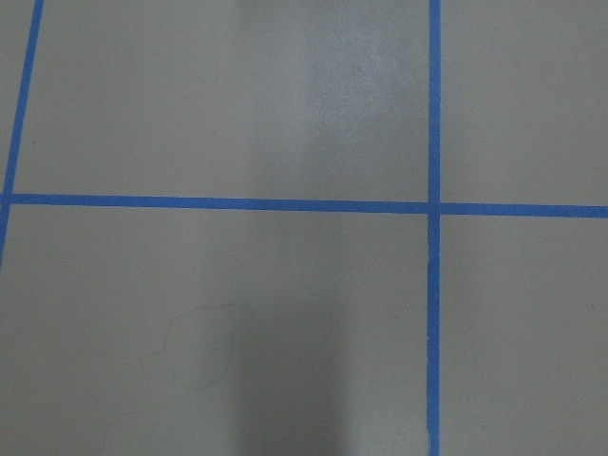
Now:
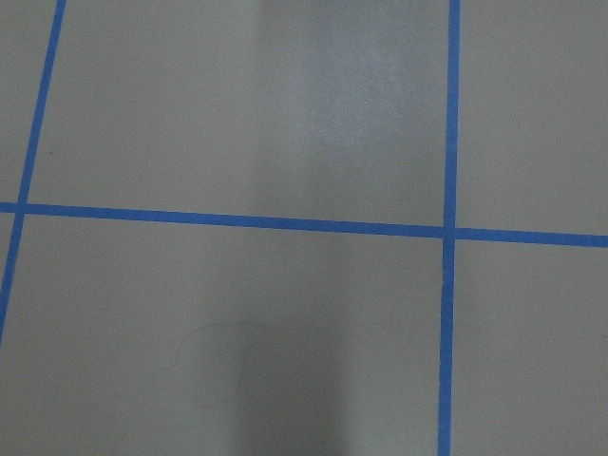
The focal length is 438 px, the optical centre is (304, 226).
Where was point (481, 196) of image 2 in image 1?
[465, 171]
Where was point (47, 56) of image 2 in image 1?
[29, 46]
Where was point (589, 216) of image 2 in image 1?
[573, 187]
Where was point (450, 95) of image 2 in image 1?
[432, 71]
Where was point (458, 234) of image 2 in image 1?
[443, 209]
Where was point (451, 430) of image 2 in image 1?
[441, 404]
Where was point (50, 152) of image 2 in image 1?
[35, 142]
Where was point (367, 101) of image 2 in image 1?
[349, 80]
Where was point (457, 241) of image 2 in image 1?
[442, 217]
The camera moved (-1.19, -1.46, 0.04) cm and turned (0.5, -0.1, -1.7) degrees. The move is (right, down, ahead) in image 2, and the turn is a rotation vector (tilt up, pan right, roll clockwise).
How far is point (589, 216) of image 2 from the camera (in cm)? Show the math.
Same point in image 1: (573, 187)
Lens distortion: small
With the camera's turn undone = (573, 187) rotated by (-0.5, 0.1, 1.7) degrees = (575, 199)
Disparity in y = 199 − 216 = -17 px
Pixels from centre = 199 − 226 = -27 px
Depth = (focal length × move down − pixels from centre × move ahead) ÷ disparity = (438 × (-1.46) − (-27) × 0.04) ÷ (-17) = (-639.48 − (-1.08)) ÷ (-17) = -638.4 ÷ (-17) = 37.6 cm
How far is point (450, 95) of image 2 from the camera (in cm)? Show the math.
Same point in image 1: (432, 71)
Lens distortion: small
With the camera's turn undone = (432, 71) rotated by (-0.5, 0.1, 1.7) degrees = (437, 79)
Disparity in y = 79 − 95 = -16 px
Pixels from centre = 79 − 226 = -147 px
Depth = (focal length × move down − pixels from centre × move ahead) ÷ disparity = (438 × (-1.46) − (-147) × 0.04) ÷ (-16) = (-639.48 − (-5.88)) ÷ (-16) = -633.6 ÷ (-16) = 39.6 cm
